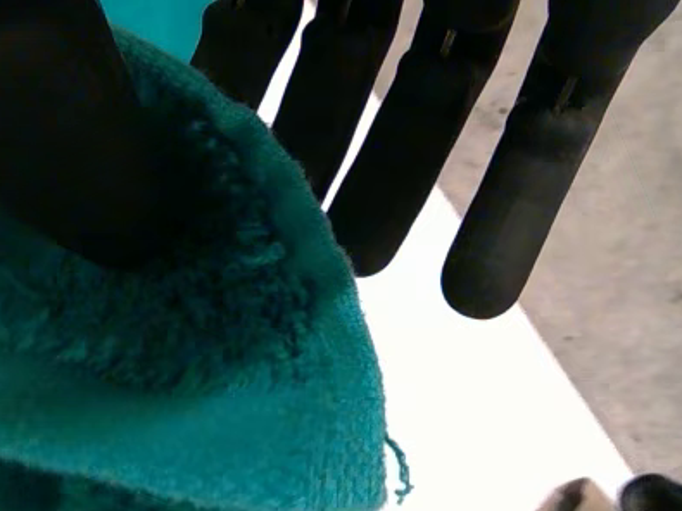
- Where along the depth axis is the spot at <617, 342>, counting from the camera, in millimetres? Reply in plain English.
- Measured from the camera, the spot at <617, 342> is 568 millimetres away.
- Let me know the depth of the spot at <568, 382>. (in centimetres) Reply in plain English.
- The spot at <568, 382> appears at a camera distance of 57.4 centimetres.
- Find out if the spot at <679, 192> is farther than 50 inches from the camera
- nope
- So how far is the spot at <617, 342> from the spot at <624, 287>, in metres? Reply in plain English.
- Measured point to point, the spot at <617, 342> and the spot at <624, 287> are 0.045 metres apart.
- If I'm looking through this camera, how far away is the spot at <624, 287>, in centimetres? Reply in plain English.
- From the lens, the spot at <624, 287> is about 56.1 centimetres away.
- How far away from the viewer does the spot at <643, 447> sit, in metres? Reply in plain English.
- The spot at <643, 447> lies at roughly 0.571 metres from the camera.
